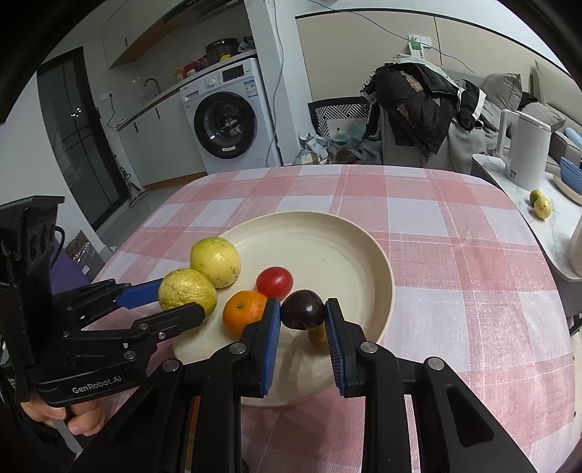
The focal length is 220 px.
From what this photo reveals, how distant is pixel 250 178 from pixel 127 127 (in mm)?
2539

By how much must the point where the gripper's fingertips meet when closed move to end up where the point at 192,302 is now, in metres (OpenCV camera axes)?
(-0.083, 0.002, 0.023)

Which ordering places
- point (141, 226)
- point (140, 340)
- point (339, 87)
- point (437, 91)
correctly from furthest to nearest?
point (339, 87) → point (437, 91) → point (141, 226) → point (140, 340)

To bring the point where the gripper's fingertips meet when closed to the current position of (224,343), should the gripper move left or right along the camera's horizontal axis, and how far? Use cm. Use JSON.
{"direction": "left", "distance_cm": 6.6}

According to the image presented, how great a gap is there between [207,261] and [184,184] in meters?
2.295

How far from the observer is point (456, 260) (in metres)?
0.190

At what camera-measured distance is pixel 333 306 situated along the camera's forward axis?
0.355 ft

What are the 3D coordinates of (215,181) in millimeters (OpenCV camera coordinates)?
(-196, -160, 467)

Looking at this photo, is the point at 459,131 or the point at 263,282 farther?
the point at 459,131

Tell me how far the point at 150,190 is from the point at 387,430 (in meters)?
3.029

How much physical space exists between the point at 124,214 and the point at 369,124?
9.028 feet

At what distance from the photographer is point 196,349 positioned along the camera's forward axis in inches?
6.47

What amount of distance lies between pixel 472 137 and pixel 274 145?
1.333 metres

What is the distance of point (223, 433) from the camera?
40 millimetres

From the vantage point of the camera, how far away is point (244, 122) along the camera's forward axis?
137.7 cm

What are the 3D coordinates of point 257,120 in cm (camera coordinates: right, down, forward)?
(-30.9, -93.3, 137.1)

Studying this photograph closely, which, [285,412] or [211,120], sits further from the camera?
[211,120]

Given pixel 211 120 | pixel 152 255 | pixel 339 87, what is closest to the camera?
pixel 152 255

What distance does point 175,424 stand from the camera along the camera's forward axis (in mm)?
43

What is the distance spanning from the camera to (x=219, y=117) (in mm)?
1456

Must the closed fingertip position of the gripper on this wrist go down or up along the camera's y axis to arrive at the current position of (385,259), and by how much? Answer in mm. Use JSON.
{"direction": "up", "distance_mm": 30}

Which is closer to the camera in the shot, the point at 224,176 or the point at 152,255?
the point at 152,255

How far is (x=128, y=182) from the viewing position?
2.040 m

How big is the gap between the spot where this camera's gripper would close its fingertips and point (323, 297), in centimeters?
6.4

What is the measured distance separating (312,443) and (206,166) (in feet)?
6.505

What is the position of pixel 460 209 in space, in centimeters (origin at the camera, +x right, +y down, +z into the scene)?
(21.9, -5.8, 24.5)

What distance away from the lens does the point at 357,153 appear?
1.614 meters
